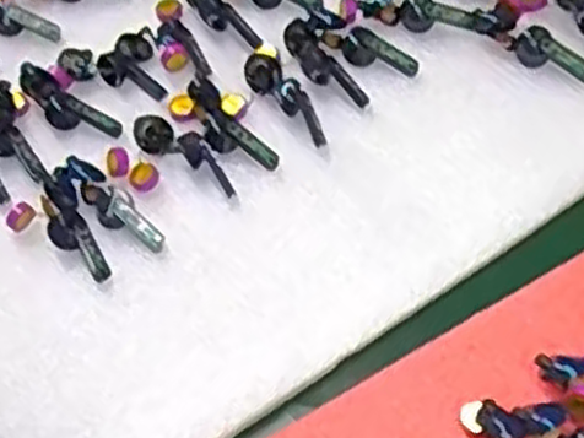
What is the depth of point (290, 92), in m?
0.40
